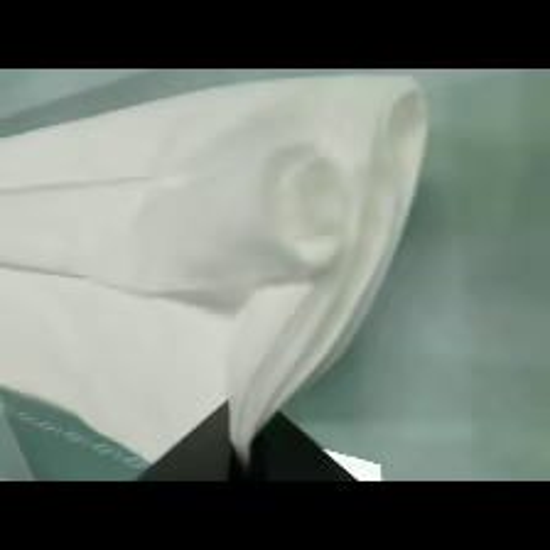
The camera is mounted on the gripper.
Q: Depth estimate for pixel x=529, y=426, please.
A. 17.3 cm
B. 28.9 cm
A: A
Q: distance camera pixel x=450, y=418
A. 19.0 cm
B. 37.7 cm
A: A
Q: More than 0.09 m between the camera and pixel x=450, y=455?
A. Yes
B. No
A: A
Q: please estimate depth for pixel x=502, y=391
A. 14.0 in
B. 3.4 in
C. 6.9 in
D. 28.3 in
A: C
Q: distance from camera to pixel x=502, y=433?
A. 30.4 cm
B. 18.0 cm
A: B
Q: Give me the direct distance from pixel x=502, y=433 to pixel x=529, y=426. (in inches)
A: 0.4 in
